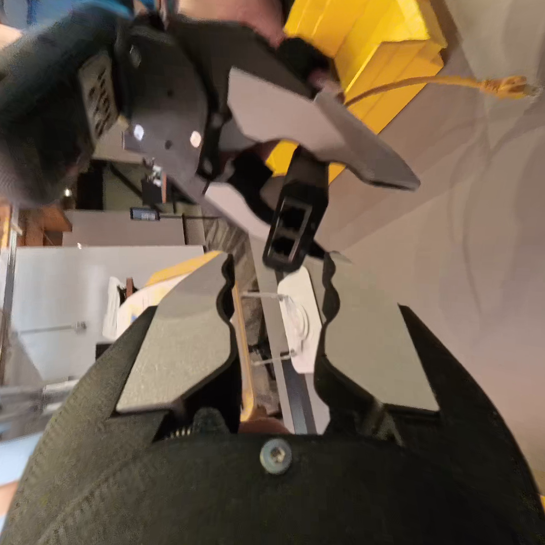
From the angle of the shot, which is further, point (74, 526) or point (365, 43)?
point (365, 43)

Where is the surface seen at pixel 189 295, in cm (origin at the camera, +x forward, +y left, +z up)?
(9.6, 3.0, -0.8)

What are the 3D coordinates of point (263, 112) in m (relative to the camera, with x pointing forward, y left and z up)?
(0.124, 0.004, 0.076)

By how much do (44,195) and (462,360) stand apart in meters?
0.368

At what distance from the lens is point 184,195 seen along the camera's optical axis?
293.4cm

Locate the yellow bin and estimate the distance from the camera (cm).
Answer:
(364,33), 37.6 cm

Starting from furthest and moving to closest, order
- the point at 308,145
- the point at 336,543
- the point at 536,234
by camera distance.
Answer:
the point at 536,234 → the point at 308,145 → the point at 336,543

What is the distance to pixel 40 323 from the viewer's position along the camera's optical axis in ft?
12.803

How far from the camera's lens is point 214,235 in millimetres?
4608

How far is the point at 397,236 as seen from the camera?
346 millimetres

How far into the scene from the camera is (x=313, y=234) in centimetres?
12.4

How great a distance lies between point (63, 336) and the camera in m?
3.940

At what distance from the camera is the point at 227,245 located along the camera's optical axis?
12.602 ft

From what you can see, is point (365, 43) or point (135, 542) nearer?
point (135, 542)

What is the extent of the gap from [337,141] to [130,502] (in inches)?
5.31

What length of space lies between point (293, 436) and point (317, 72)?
152 mm

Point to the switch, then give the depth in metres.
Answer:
(292, 230), 0.123 metres

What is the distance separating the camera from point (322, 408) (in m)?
0.538

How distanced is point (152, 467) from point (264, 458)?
2.0 cm
